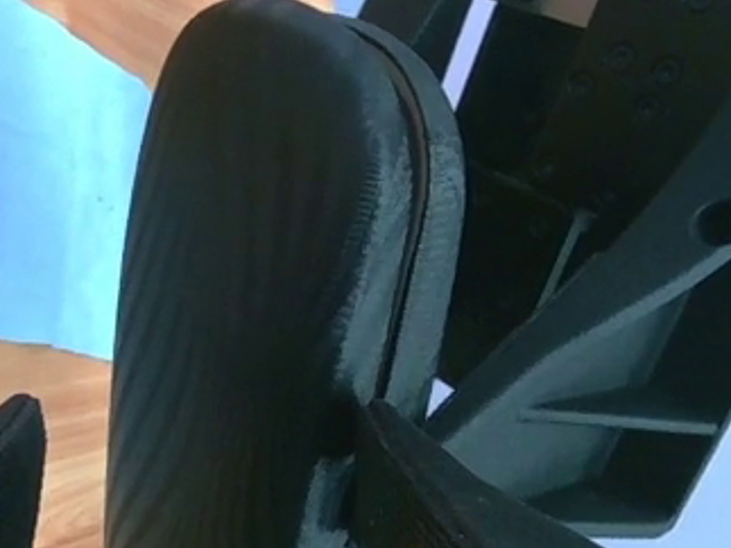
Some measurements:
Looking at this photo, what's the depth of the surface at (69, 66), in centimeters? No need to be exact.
40 centimeters or so.
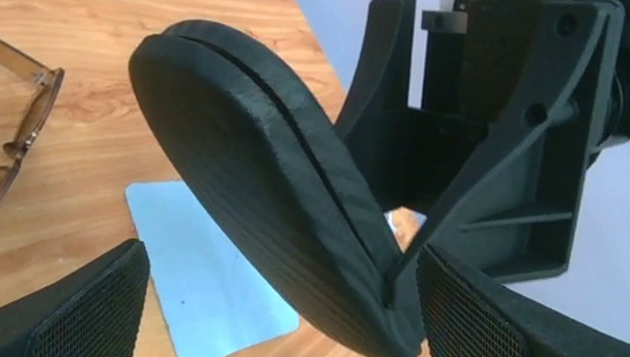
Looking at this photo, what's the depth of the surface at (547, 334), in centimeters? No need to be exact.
9 centimeters or so.
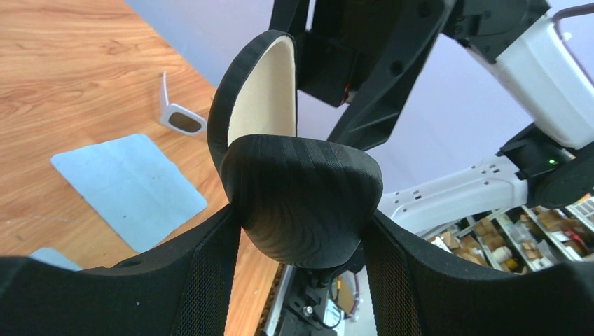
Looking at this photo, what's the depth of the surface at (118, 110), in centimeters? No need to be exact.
42 centimeters or so.
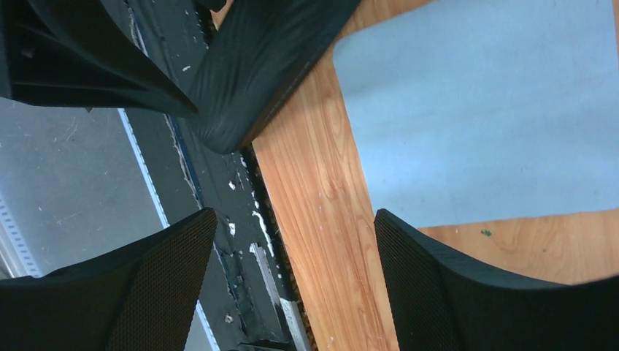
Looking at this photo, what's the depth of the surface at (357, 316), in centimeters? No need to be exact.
26 centimeters or so.
